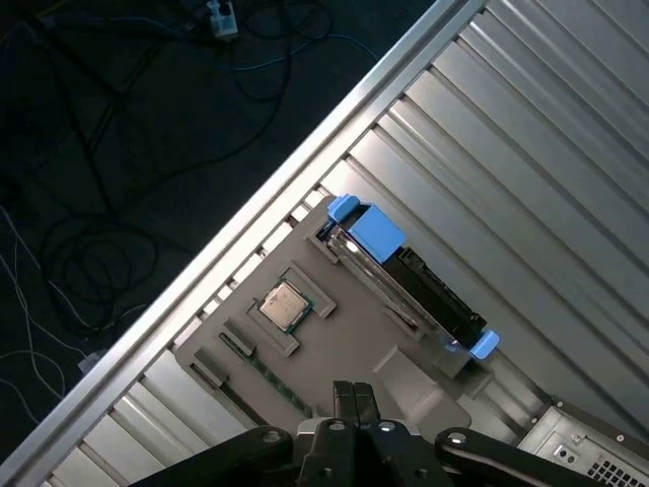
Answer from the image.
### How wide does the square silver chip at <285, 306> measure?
Approximately 1.4 inches.

